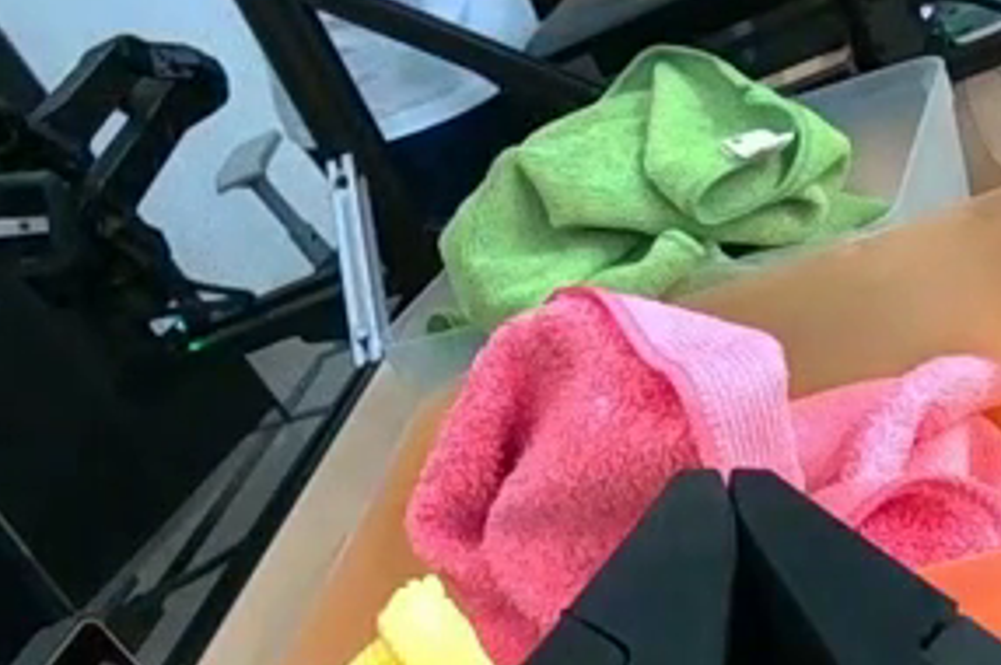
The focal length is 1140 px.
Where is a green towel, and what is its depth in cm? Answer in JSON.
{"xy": [614, 204], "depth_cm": 46.6}
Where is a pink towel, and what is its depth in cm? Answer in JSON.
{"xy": [901, 442], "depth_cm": 33.4}
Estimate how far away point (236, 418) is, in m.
3.180
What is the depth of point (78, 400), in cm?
267.2
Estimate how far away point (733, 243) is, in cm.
48.8
